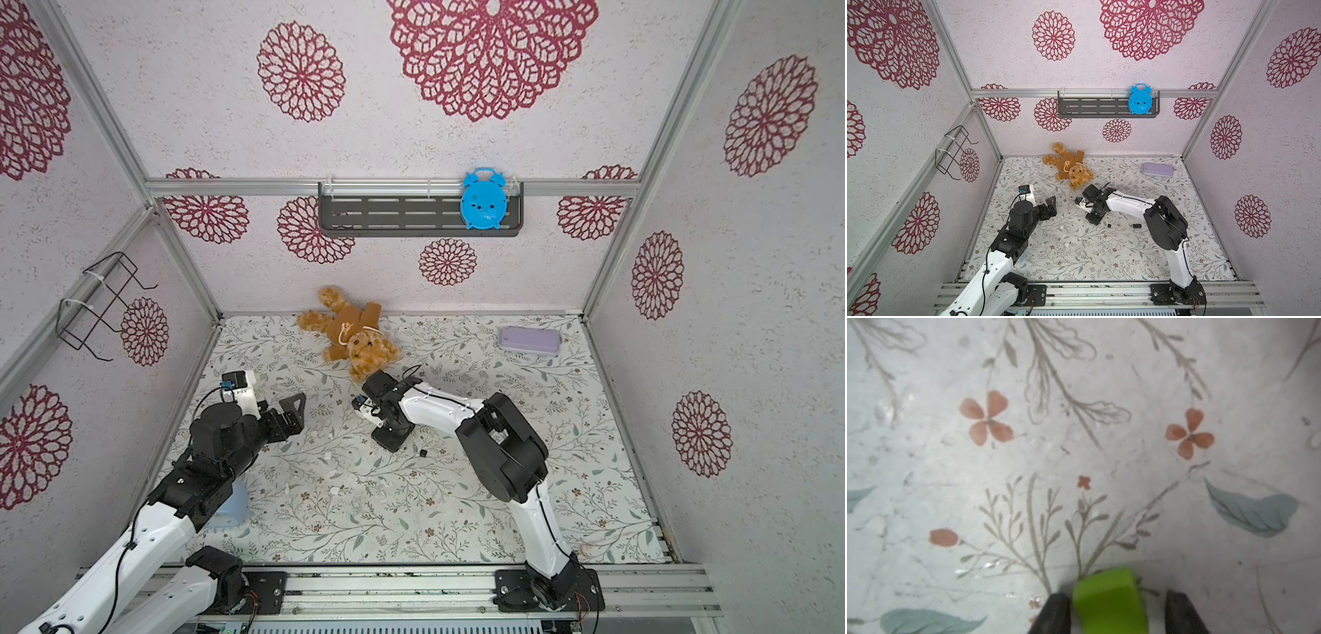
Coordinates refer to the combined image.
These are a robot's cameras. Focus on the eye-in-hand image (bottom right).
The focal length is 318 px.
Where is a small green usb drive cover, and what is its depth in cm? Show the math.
Pixel: (1109, 613)
Edge pixels: (1077, 617), (1142, 597)
Span in the image = √((1142 - 1077)² + (617 - 597)²) = 68 px
Physical span ≈ 1.9 cm
Distance from the camera = focal length × physical span / span in the image = 318 × 1.9 / 68 = 8.9 cm
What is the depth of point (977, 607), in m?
0.098
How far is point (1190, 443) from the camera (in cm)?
8.8
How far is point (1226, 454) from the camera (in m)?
0.089
